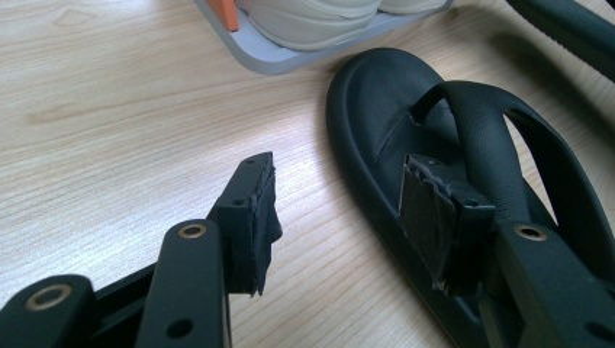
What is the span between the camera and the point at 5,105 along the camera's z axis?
0.493ft

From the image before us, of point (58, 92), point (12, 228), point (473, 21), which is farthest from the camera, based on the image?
point (473, 21)

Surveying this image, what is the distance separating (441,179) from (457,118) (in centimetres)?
9.8

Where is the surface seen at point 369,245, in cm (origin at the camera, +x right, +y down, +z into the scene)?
(3.5, 4.1, 18.0)

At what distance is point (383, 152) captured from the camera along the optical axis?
189 millimetres

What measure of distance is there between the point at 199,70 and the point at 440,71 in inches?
7.50

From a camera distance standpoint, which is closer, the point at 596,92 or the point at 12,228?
the point at 12,228

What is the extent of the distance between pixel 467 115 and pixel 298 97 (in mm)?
101

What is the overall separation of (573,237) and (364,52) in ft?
0.56

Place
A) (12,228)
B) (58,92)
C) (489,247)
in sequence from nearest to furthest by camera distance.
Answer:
(489,247) → (12,228) → (58,92)

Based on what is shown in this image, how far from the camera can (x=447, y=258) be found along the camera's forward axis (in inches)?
3.09

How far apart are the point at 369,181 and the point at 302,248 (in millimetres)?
51

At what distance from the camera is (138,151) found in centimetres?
16.1

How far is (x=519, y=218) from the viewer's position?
0.15 m

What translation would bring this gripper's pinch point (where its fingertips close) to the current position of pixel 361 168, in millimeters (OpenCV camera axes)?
(20, -5, 63)

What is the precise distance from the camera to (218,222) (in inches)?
2.96

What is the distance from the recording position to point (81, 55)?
0.562ft

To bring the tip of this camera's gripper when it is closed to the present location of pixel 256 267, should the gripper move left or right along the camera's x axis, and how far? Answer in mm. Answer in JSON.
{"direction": "left", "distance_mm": 23}

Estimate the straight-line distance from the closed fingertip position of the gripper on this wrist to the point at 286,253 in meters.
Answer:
0.07

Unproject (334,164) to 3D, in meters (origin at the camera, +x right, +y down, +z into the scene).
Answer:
(0.016, -0.006, 0.194)

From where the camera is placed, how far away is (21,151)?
0.14 m

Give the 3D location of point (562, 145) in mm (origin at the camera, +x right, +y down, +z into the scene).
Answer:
(143, -16, 176)

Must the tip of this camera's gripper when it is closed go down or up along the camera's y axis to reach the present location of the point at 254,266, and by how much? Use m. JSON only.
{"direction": "down", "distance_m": 0.021}

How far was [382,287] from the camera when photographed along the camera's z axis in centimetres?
17.2

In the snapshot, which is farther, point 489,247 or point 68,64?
point 68,64

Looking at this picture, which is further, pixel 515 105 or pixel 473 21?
pixel 473 21

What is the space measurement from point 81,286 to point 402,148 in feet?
0.58
